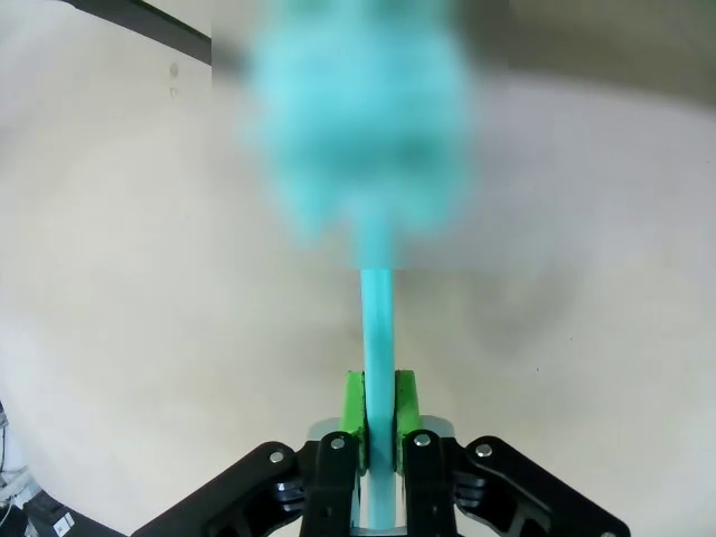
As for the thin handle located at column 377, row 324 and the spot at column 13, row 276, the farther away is the spot at column 13, row 276.
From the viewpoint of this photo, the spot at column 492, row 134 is 17.8cm away.
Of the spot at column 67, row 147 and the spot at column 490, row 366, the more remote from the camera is the spot at column 67, row 147.
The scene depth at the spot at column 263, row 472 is 9.0cm.
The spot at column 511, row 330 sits 19.7cm from the camera.
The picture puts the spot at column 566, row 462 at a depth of 20.3cm.
